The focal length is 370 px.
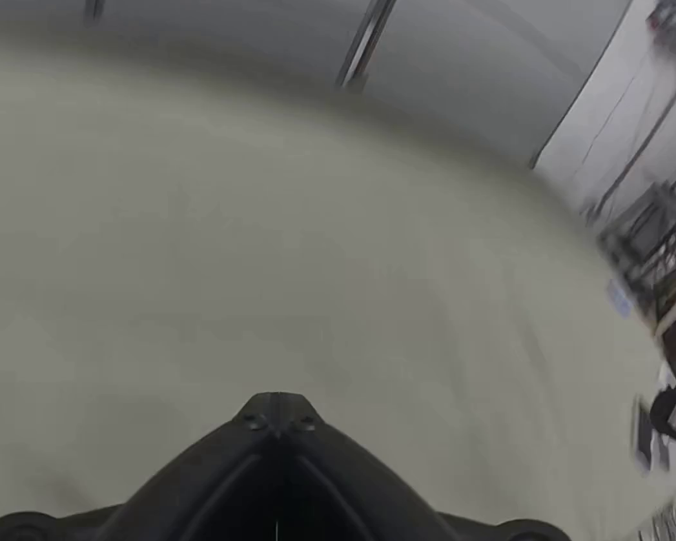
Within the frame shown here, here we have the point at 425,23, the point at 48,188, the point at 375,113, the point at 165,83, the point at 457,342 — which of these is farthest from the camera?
the point at 425,23

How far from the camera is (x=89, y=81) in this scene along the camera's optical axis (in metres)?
0.453

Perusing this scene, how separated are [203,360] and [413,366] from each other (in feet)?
0.716

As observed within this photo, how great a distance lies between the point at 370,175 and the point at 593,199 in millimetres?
2166

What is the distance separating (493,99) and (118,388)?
175.5 cm

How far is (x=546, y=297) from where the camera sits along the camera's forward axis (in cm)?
61.2

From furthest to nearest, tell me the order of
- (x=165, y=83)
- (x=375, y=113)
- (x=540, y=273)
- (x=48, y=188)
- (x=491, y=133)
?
(x=491, y=133)
(x=375, y=113)
(x=540, y=273)
(x=165, y=83)
(x=48, y=188)

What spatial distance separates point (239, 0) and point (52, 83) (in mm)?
851

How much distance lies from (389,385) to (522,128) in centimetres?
175.8

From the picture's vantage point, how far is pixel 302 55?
1192 mm

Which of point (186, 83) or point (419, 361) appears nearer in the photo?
point (419, 361)

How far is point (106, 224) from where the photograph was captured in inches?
12.60

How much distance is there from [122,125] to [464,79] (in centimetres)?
141.4

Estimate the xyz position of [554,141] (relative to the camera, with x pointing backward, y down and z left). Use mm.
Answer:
(-2220, -862, -1562)

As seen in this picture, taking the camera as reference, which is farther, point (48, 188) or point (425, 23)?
point (425, 23)

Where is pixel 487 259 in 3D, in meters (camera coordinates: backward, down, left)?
(-0.601, -0.015, -0.257)

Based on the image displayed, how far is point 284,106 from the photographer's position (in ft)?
2.146

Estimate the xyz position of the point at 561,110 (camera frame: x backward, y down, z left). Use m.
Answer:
(-1.586, -0.789, -1.198)

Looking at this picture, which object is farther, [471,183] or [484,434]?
[471,183]

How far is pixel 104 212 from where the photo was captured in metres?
0.327

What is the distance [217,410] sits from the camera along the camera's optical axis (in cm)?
26.9

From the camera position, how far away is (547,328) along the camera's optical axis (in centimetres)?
55.1

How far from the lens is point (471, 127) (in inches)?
62.19
